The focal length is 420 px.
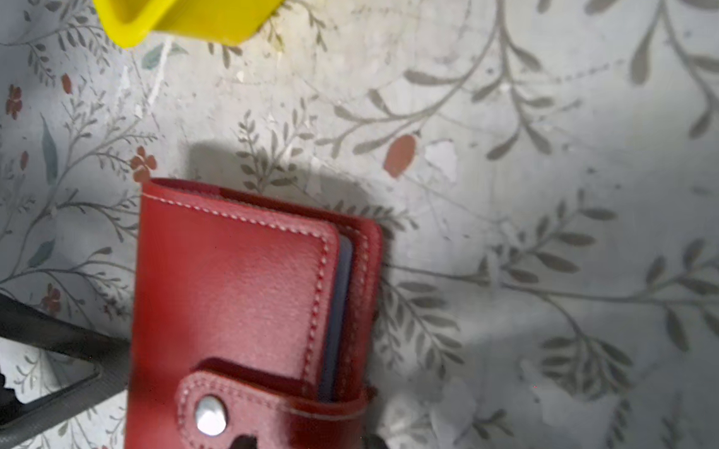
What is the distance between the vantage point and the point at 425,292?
4.31 inches

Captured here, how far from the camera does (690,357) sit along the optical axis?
8.8 centimetres

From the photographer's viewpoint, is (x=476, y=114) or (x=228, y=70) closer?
(x=476, y=114)

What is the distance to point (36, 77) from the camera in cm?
18.3

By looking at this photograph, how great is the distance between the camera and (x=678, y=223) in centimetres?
8.8

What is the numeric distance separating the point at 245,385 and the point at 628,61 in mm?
106

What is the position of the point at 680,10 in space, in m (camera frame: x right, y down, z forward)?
(0.059, -0.038, 0.087)

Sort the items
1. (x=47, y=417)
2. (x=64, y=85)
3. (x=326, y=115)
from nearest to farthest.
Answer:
(x=326, y=115)
(x=47, y=417)
(x=64, y=85)

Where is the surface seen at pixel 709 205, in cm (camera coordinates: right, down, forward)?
(6.4, -0.3, 8.6)

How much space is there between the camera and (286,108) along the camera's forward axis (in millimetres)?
125

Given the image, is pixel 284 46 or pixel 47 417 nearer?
pixel 284 46

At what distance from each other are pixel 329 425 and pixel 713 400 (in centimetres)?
7.5

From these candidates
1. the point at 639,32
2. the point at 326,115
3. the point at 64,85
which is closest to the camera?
the point at 639,32

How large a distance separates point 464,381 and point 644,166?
57 mm

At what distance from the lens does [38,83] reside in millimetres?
182

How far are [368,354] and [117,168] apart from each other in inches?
4.75

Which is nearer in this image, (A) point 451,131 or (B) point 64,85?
(A) point 451,131

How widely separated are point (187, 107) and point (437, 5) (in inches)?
3.46

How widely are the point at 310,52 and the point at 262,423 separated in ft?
0.31

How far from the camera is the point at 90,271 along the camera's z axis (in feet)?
0.56

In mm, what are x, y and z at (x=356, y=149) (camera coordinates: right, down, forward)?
(-2, -19, 116)

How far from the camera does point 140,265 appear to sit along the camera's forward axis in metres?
0.12

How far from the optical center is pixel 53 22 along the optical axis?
0.573 feet
